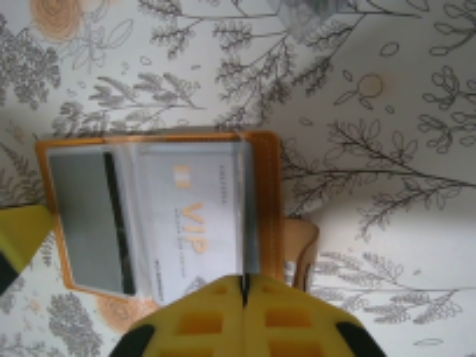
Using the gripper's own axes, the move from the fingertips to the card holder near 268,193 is 1cm right, 1cm up and 4cm forward.
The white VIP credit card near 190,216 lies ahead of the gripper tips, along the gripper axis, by 5cm.
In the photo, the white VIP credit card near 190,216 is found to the left of the gripper.
